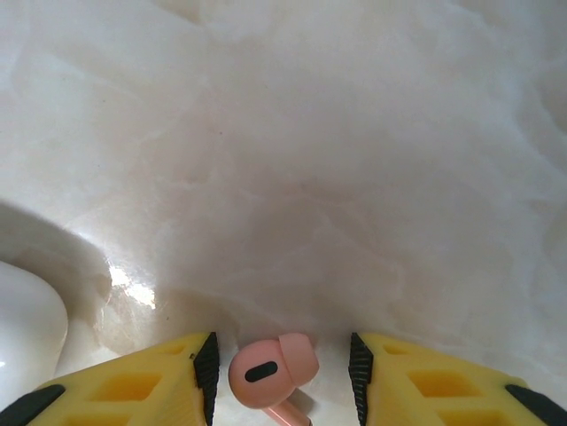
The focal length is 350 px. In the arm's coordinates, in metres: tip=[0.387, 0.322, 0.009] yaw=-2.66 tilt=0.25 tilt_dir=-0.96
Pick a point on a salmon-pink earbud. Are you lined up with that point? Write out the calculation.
Salmon-pink earbud: at (269, 369)
Going straight down, the gripper lands at: (286, 348)
Offset right in the picture: about -0.004 m
Offset up in the picture: about 0.000 m
Picture right, in the arm's axes = (cos(yaw), sin(yaw)) = (cos(-2.66), sin(-2.66)) = (-0.886, -0.463)
Picture up, in the arm's axes = (-sin(yaw), cos(yaw)) = (0.463, -0.886)
Move = offset right * picture right + offset up * picture up = -0.004 * (-0.886, -0.463) + 0.000 * (0.463, -0.886) = (0.004, 0.002) m
New position = tip + move = (0.387, 0.322) + (0.004, 0.002) = (0.391, 0.324) m
Length of the move = sqrt(0.004^2 + 0.002^2) = 0.004 m
Lined up (within 0.02 m)? 0.004 < 0.02, so yes
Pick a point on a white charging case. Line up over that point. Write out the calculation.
White charging case: at (27, 342)
Going straight down, the gripper lands at: (286, 348)
Offset right in the picture: about -0.056 m
Offset up in the picture: about 0.011 m
Picture right, in the arm's axes = (cos(yaw), sin(yaw)) = (cos(-2.66), sin(-2.66)) = (-0.886, -0.463)
Picture up, in the arm's axes = (-sin(yaw), cos(yaw)) = (0.463, -0.886)
Move = offset right * picture right + offset up * picture up = -0.056 * (-0.886, -0.463) + 0.011 * (0.463, -0.886) = (0.055, 0.016) m
New position = tip + move = (0.387, 0.322) + (0.055, 0.016) = (0.442, 0.338) m
Length of the move = sqrt(0.055^2 + 0.016^2) = 0.057 m
Lined up before the move (within 0.02 m)? 0.057 >= 0.02, so no
